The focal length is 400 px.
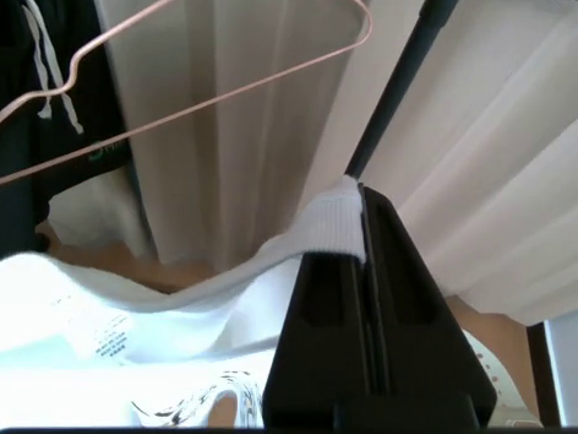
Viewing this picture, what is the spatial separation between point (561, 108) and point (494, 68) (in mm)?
157

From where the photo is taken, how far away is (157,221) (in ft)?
3.56

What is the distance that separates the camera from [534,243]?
3.162 ft

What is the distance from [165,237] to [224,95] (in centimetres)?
63.0

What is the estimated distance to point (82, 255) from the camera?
4.370 ft

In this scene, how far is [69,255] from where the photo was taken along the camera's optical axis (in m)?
1.32

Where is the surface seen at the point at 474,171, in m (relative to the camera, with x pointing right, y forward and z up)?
(0.387, 0.797, 0.095)

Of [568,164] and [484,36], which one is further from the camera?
[568,164]

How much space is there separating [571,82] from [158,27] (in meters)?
0.63

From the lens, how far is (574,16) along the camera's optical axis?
465 mm

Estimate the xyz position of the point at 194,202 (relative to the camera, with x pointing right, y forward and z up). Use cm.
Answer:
(-24.5, 108.9, 3.7)

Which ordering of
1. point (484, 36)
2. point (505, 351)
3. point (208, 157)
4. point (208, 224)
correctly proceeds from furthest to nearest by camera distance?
point (505, 351) → point (208, 224) → point (208, 157) → point (484, 36)

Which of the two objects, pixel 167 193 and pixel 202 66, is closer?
pixel 202 66

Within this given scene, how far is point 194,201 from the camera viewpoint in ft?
3.55

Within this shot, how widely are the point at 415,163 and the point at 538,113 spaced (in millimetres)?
225

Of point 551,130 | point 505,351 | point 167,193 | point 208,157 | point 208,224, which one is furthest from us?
point 505,351

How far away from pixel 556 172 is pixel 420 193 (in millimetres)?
259

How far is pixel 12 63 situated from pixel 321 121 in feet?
1.42

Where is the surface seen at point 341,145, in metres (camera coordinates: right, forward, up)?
(0.102, 0.752, 0.135)

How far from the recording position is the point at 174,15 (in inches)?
24.12

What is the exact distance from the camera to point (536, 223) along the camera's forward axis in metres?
0.88

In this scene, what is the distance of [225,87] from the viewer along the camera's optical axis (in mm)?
660
